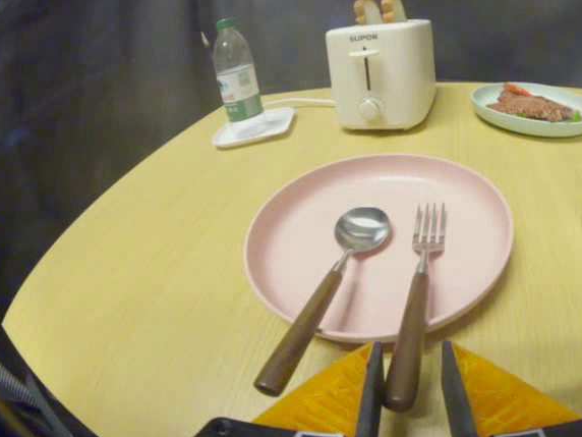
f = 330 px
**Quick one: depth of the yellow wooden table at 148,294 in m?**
Roughly 0.30 meters

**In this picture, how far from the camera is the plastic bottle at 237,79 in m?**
Roughly 0.50 meters

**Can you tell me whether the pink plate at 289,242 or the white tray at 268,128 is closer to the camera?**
The pink plate

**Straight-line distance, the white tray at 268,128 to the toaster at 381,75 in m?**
Roughly 0.24 meters

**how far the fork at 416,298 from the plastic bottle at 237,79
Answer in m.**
Roughly 0.47 meters

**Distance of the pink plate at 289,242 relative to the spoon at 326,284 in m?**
Roughly 0.09 meters

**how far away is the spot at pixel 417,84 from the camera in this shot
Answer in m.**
Roughly 0.39 meters

